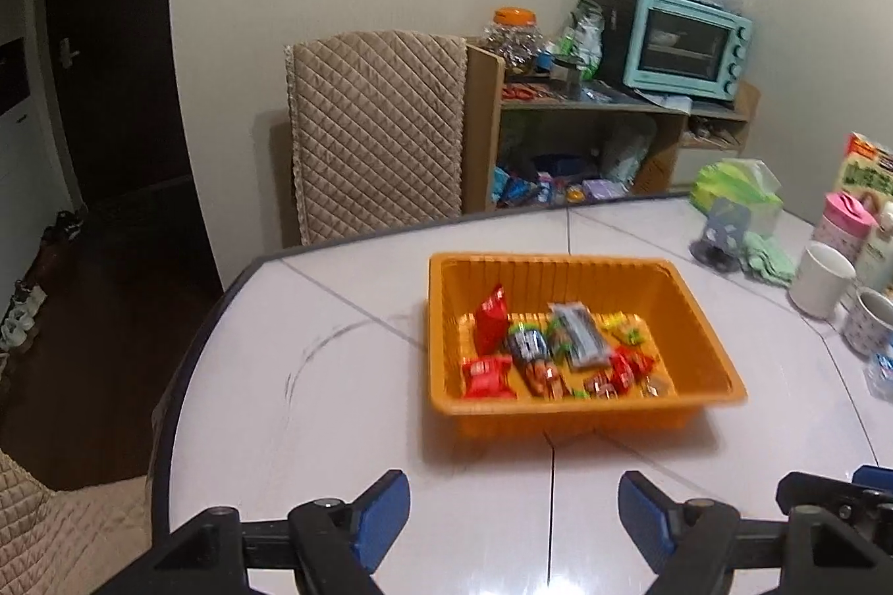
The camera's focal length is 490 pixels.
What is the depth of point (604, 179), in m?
1.477
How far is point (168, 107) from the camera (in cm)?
192.8
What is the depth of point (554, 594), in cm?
33.6
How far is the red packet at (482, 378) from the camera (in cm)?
45.5
